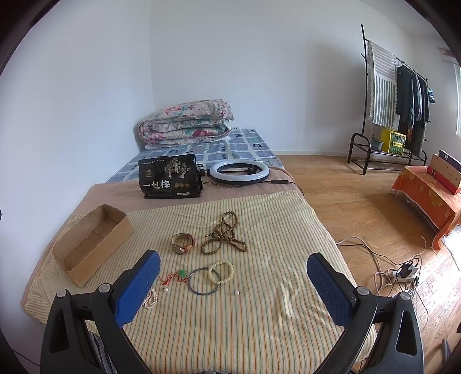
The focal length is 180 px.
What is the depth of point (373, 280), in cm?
56.1
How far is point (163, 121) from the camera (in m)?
1.182
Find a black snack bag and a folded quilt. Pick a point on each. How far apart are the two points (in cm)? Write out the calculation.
Black snack bag: pixel (170, 179), depth ≈ 60.9 cm
Folded quilt: pixel (187, 120), depth ≈ 121.7 cm
Offset in the image plane ≈ 54.1 cm
Depth offset = 121.7 − 60.9 = 60.8 cm
Distance = √(offset in the image plane² + depth offset²) = √(54.1² + 60.8²) = 81.4 cm
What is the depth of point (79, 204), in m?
0.614
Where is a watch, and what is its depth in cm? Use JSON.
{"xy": [183, 244], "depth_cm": 43.2}
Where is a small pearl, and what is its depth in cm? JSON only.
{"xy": [237, 293], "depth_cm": 31.5}
